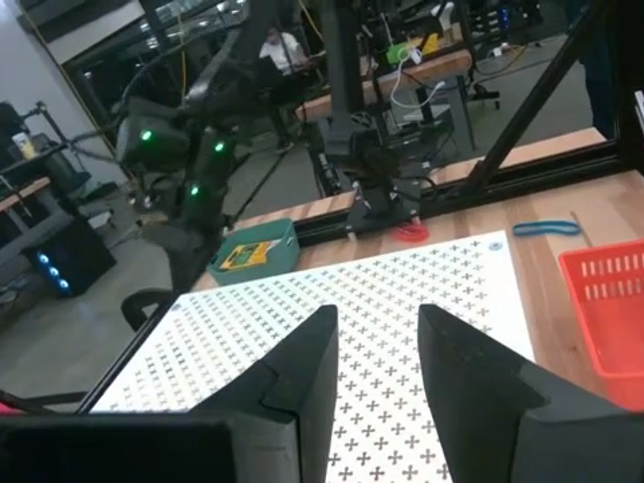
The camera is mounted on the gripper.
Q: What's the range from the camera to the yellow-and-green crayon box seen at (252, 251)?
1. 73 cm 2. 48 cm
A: 1. 73 cm
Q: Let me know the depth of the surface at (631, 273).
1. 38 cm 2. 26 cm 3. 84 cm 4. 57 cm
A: 1. 38 cm
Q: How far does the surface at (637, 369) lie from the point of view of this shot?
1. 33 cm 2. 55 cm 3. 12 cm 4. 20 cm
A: 1. 33 cm
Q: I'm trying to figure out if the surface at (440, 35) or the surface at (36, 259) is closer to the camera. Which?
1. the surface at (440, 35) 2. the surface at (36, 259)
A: 1. the surface at (440, 35)
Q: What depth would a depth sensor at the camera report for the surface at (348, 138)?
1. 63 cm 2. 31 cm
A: 1. 63 cm
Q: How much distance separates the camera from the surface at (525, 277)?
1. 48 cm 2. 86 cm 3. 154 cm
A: 1. 48 cm
